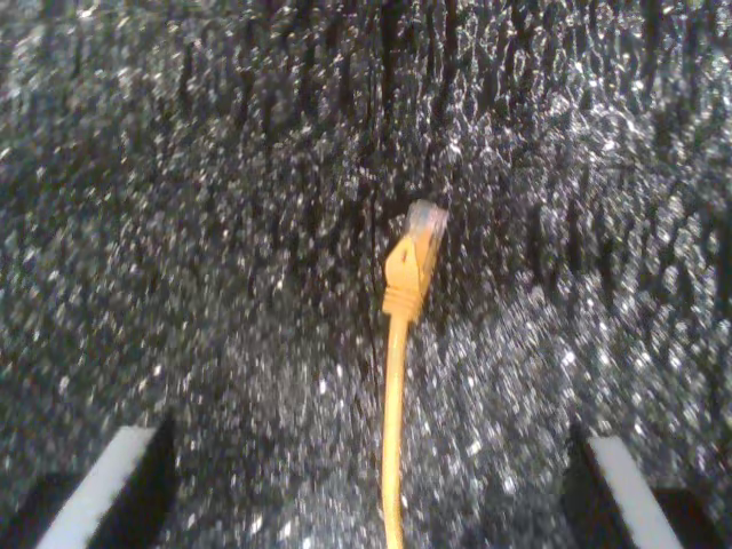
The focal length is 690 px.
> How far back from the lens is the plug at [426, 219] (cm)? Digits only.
22.2
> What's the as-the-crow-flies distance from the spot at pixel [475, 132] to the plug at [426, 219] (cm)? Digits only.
3.1
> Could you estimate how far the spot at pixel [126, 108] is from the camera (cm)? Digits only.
21.8
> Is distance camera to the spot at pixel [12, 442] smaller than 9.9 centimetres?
No
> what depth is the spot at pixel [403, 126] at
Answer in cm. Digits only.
22.0
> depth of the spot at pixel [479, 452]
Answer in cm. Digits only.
24.6
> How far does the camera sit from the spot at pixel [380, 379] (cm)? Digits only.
24.0
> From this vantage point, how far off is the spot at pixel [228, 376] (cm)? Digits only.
23.8
